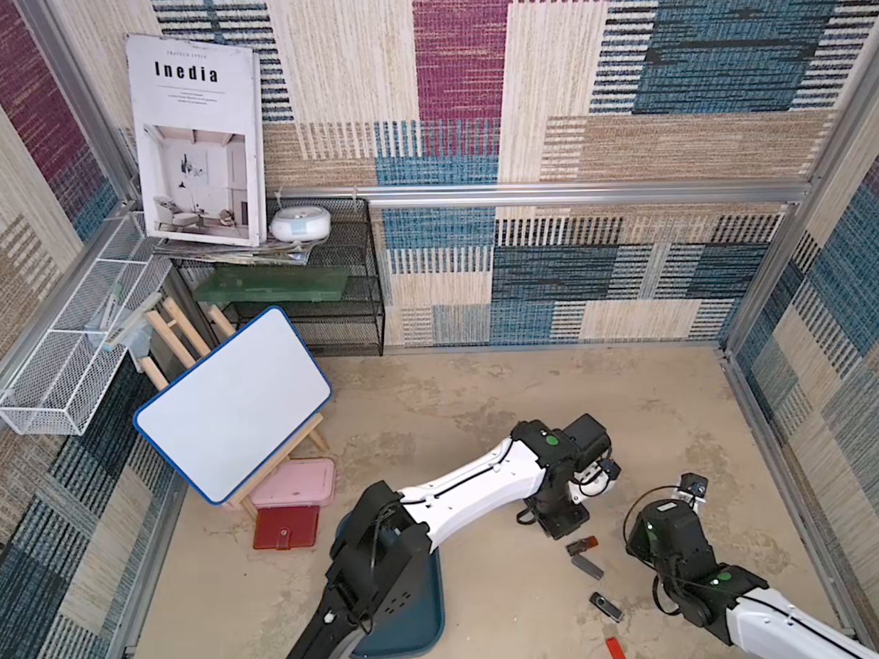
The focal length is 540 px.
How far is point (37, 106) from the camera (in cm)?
74.9
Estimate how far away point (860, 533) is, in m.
0.895
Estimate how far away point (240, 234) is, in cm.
84.2
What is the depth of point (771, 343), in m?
1.118
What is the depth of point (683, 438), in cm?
107.3
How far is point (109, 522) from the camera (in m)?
0.880
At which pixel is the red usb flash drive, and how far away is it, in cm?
(615, 652), 82.9 cm
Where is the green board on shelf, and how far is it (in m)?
(223, 284), 1.011 m
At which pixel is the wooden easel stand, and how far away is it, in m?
(179, 350), 0.828 m
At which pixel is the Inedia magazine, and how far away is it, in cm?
(201, 104), 77.5 cm
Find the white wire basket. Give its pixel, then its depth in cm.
(57, 394), 70.9 cm
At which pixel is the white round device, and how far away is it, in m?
(300, 223), 0.886 m
